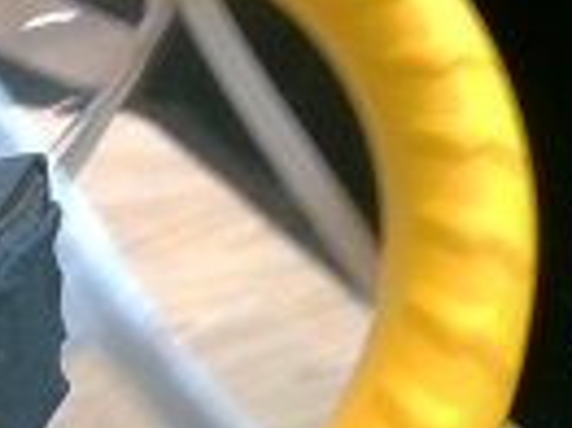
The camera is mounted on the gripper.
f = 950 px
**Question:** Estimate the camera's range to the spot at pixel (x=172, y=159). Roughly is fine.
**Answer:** 66 centimetres.

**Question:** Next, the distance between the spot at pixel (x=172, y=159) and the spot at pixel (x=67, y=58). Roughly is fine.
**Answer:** That's roughly 33 centimetres.

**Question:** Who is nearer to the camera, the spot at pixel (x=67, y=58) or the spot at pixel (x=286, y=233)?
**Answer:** That's the spot at pixel (x=67, y=58).

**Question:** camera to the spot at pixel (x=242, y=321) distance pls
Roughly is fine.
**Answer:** It's roughly 52 centimetres from the lens.

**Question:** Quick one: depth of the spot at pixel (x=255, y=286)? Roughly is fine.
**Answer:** Depth: 56 centimetres.

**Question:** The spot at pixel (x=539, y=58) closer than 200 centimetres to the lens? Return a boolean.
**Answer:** True

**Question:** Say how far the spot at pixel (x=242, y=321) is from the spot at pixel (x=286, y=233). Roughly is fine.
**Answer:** About 14 centimetres apart.

